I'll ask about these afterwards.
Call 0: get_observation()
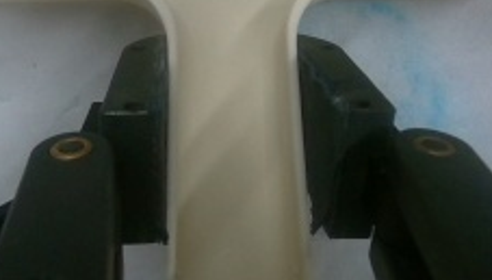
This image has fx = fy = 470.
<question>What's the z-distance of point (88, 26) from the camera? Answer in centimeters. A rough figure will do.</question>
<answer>11</answer>
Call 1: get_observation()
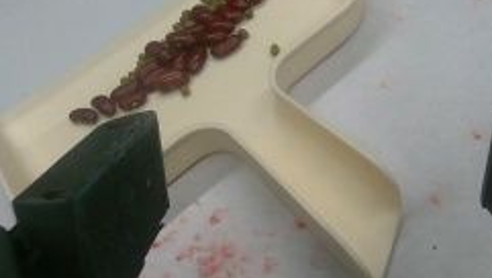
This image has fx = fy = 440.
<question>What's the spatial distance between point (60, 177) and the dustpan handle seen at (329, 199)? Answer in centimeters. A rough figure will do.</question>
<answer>10</answer>
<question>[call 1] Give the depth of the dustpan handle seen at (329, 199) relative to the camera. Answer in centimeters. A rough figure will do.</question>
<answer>15</answer>
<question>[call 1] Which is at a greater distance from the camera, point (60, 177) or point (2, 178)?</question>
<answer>point (2, 178)</answer>
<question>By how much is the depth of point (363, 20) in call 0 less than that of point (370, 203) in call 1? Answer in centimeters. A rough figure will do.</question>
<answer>3</answer>
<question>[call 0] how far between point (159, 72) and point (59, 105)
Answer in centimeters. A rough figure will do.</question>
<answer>4</answer>
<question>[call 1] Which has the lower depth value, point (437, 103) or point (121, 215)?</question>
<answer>point (121, 215)</answer>
